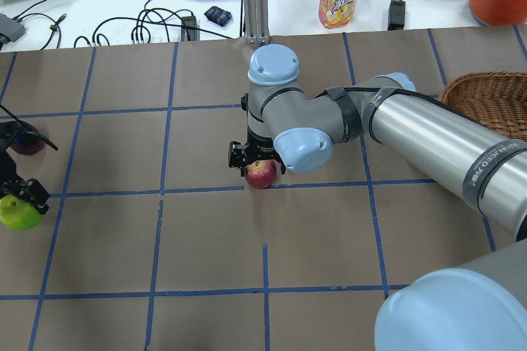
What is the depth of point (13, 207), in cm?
76.0
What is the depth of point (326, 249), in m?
0.813
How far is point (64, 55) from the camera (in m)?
1.098
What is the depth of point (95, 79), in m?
1.046
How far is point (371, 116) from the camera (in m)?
0.521
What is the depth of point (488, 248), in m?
0.799
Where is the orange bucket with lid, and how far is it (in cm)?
(491, 13), 110.9 cm
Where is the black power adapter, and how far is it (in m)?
(395, 21), 1.155 m
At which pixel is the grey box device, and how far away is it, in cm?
(0, 23), 124.1 cm
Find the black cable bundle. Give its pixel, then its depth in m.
(188, 23), 1.186 m
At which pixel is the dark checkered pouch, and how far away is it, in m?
(220, 17), 1.209 m
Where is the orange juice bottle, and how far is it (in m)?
(332, 14), 1.152 m
